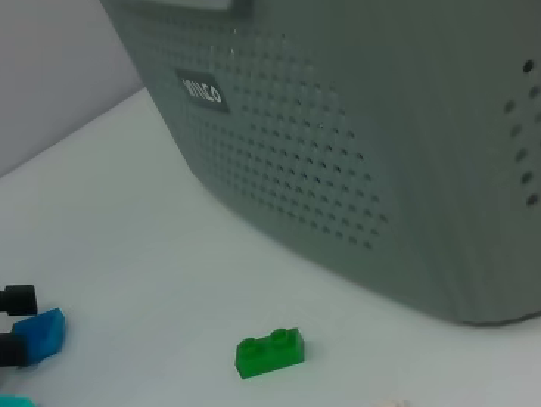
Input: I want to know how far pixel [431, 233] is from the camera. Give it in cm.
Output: I'd estimate 35.5 cm.
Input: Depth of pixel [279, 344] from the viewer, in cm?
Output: Roughly 41.2 cm from the viewpoint.
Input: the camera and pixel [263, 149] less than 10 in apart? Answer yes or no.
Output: no
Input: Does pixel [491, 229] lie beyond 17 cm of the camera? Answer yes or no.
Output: yes
